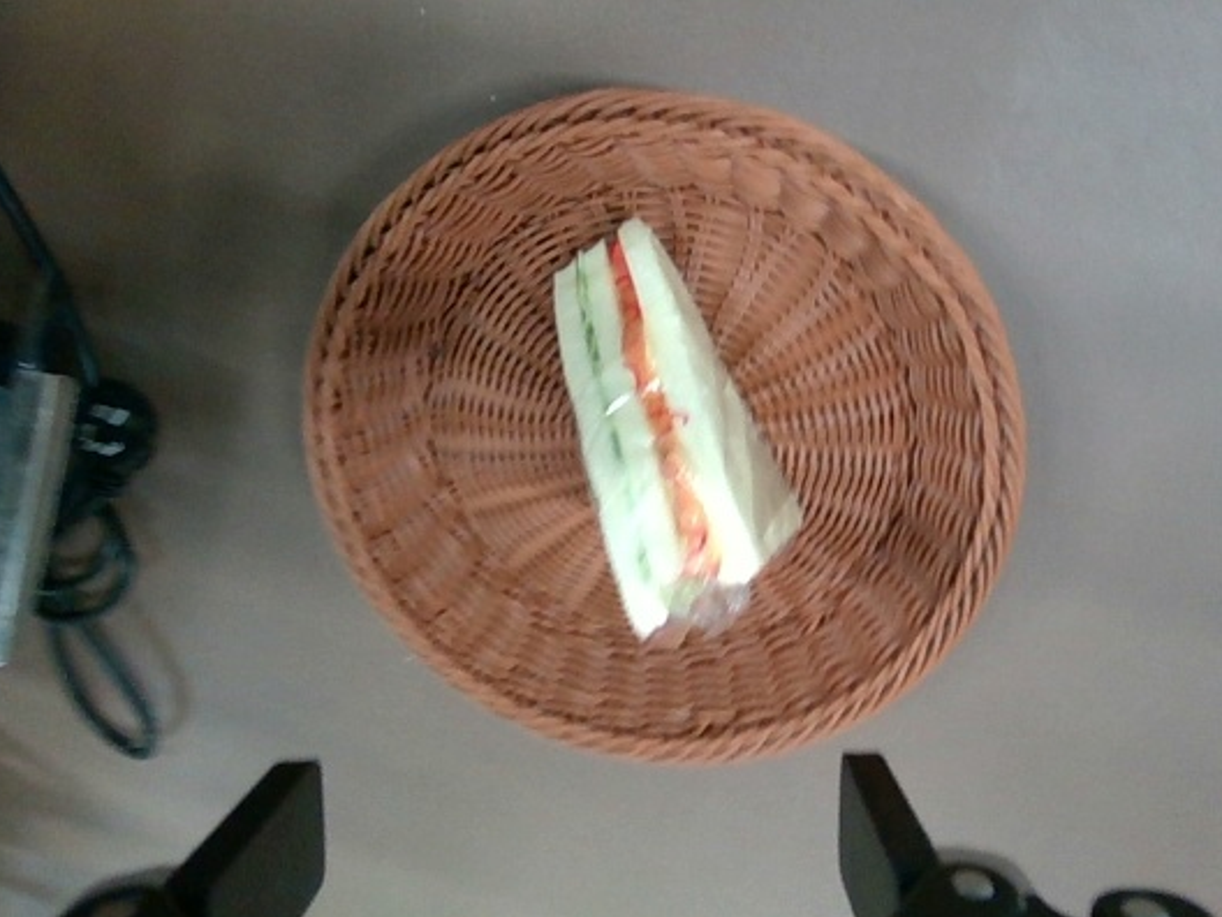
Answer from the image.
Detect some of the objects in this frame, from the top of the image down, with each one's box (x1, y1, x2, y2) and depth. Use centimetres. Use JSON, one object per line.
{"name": "wicker basket", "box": [306, 90, 1023, 762], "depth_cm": 38.2}
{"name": "wrapped sandwich", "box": [553, 220, 801, 639], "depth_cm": 30.2}

